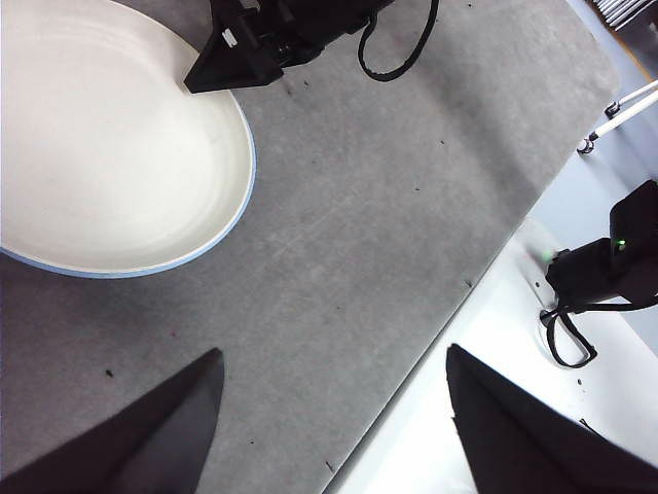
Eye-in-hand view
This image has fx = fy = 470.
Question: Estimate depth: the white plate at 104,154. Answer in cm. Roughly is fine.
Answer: 30 centimeters

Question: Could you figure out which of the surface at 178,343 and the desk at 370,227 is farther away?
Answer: The desk at 370,227

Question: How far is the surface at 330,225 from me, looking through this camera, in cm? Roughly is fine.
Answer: 40 centimeters

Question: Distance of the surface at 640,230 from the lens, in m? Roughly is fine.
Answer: 0.44 meters

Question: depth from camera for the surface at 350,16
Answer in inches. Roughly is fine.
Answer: 12 inches

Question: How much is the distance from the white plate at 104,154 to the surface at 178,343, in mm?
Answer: 132 millimeters

